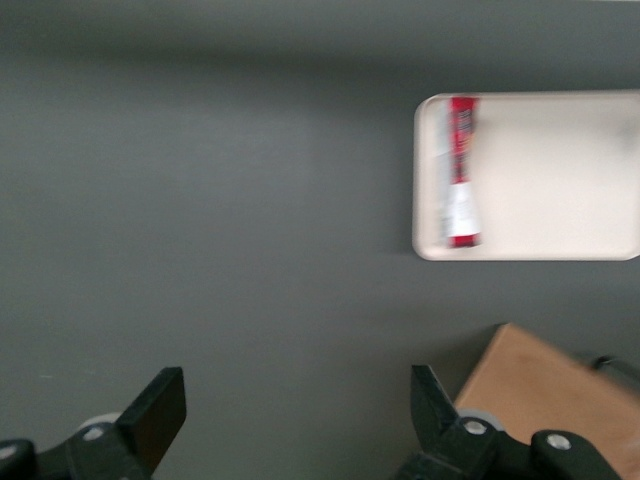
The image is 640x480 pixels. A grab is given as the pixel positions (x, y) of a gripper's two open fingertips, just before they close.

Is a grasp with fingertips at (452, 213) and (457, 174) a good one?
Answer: No

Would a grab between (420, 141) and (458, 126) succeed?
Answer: No

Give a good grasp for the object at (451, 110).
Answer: [[435, 174], [471, 174]]

